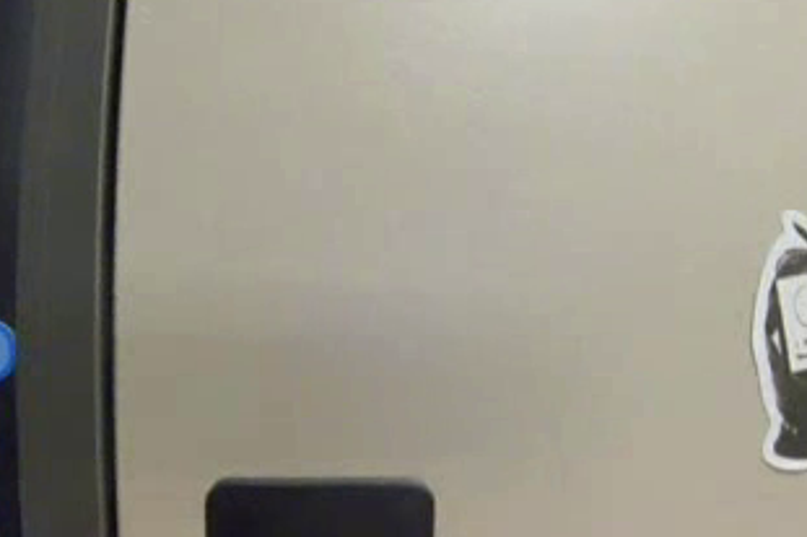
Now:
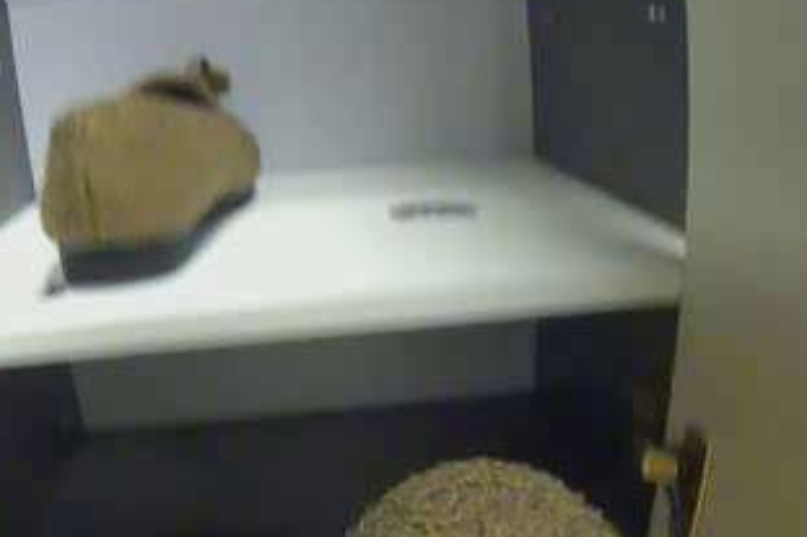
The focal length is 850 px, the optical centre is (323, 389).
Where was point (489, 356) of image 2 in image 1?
out of view
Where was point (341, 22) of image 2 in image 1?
out of view
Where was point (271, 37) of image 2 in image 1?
out of view
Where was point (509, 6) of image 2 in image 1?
out of view
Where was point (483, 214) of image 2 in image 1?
out of view
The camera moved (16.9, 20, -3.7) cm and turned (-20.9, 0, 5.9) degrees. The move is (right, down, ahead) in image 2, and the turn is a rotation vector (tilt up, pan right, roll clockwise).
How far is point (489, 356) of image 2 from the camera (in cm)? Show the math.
Same point in image 1: out of view, so can't triangulate
Depth by eye ~ 62.2 cm
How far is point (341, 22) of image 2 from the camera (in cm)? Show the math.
Same point in image 1: out of view, so can't triangulate
Depth by eye ~ 48.9 cm
